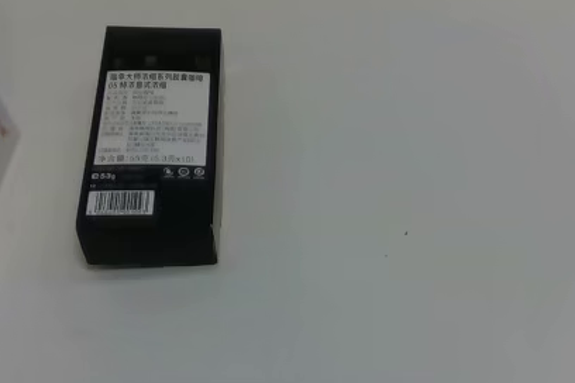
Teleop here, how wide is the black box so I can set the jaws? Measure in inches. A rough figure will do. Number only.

3

